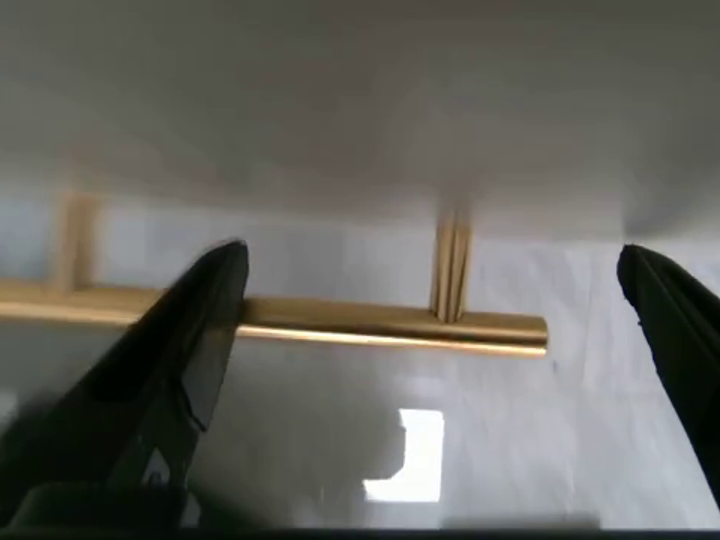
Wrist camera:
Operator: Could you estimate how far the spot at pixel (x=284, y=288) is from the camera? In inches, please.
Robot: 22.1 in
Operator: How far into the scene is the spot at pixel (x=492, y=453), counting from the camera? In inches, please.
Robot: 22.4 in
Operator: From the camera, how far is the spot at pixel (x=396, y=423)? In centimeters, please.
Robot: 56.8 cm
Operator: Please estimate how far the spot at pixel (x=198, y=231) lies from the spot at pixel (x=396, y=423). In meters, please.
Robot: 0.311 m
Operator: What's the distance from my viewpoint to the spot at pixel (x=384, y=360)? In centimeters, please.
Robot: 56.5 cm
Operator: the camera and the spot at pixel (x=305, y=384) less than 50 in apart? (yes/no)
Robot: yes
